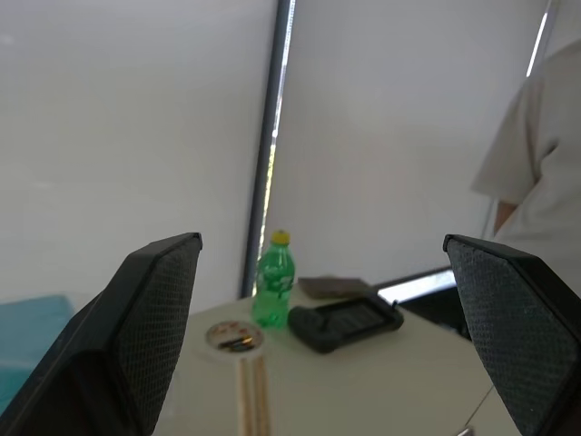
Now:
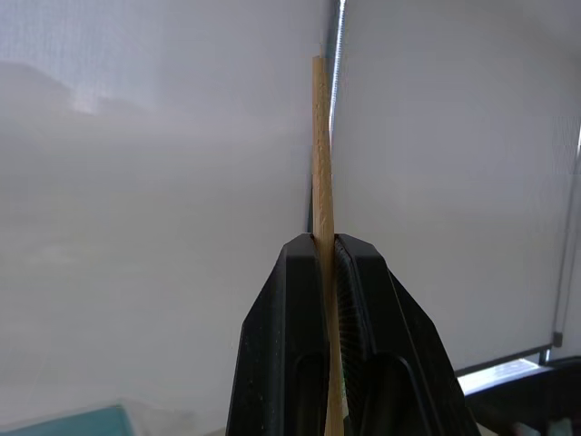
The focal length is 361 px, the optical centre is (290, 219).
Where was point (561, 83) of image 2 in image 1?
out of view
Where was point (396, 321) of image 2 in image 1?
on the gripper
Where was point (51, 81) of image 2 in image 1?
out of view
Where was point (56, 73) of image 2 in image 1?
out of view
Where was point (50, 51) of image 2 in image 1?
out of view
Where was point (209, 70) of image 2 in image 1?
out of view
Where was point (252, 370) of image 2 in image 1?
on the gripper
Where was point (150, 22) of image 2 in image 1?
out of view
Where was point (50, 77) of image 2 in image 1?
out of view
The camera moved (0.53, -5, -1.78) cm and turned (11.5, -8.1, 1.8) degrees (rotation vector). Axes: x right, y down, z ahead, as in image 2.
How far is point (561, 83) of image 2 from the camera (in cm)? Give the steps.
Same point in image 1: out of view, so can't triangulate
Estimated depth: about 83.2 cm
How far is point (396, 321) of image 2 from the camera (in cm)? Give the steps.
Same point in image 1: it moves with the camera, so can't triangulate
Estimated depth: about 6.4 cm
